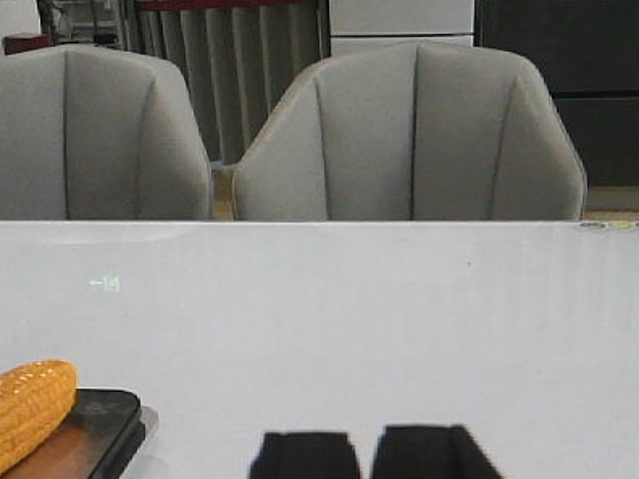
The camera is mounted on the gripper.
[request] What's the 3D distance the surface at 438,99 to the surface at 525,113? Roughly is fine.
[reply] Approximately 14cm
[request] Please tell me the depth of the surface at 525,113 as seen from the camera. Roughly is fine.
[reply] Approximately 110cm
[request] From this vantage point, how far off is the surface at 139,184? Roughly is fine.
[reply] Approximately 121cm
